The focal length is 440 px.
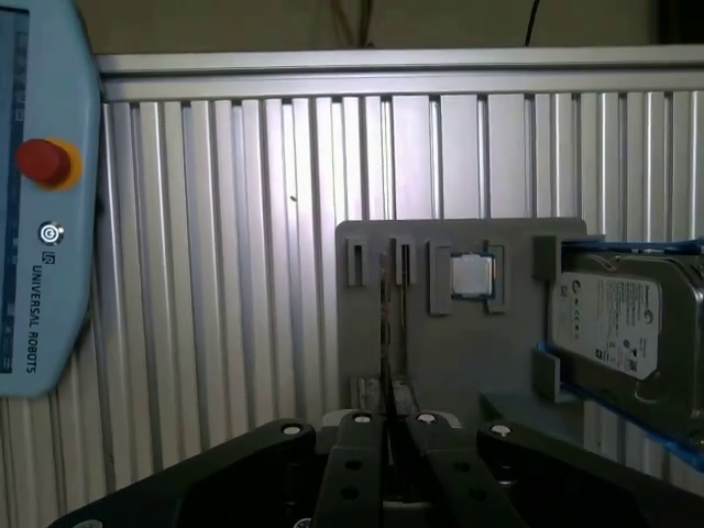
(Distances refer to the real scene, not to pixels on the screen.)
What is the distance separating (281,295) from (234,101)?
15.9 cm

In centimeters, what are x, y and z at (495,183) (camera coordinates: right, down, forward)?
(11.7, -7.0, 35.5)

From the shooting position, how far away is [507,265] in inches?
13.47

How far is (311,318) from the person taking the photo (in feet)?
1.16

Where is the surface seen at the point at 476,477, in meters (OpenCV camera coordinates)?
(0.023, 0.039, 0.082)

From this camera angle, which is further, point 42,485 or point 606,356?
point 42,485

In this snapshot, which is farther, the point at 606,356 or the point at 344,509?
the point at 606,356

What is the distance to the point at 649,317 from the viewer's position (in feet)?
0.80

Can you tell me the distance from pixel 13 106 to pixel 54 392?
0.22 m

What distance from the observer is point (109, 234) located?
343mm

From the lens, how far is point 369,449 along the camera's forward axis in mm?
95

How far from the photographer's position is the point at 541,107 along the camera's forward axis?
35.3 cm

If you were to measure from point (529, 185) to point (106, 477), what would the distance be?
1.393ft

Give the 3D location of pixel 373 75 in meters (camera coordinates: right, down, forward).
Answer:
(0.016, -0.156, 0.347)

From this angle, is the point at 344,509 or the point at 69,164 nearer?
the point at 344,509

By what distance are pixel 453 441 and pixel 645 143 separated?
37.2cm

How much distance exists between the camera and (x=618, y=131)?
1.178 ft

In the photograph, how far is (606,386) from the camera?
28.0 cm

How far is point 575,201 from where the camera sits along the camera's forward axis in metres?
0.36

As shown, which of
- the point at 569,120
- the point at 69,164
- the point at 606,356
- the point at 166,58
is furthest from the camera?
the point at 569,120

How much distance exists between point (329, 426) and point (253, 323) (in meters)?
0.25

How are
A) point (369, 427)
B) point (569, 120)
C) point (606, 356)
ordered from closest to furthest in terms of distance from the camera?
point (369, 427) < point (606, 356) < point (569, 120)

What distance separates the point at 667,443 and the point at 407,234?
210 mm
